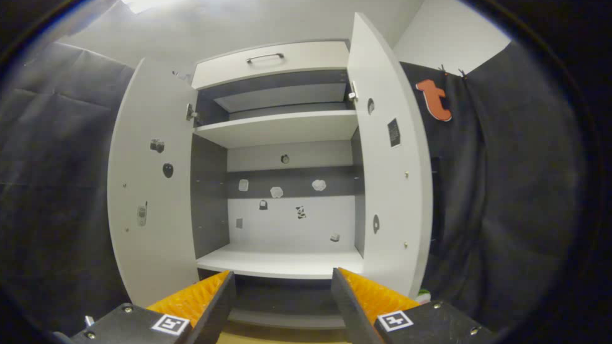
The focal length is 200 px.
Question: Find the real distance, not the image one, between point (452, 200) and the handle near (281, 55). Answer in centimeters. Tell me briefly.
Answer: The real-world distance between point (452, 200) and the handle near (281, 55) is approximately 98.9 centimeters.

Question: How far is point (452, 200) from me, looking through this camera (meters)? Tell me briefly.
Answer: Looking through the camera, point (452, 200) is about 0.778 meters away.

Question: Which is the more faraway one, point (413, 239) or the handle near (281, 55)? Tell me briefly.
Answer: For point (413, 239) versus the handle near (281, 55), the deeper object is the handle near (281, 55).

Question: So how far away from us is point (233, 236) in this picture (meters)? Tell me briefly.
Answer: The distance between the lens and point (233, 236) is 0.740 meters.

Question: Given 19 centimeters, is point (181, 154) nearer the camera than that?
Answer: no

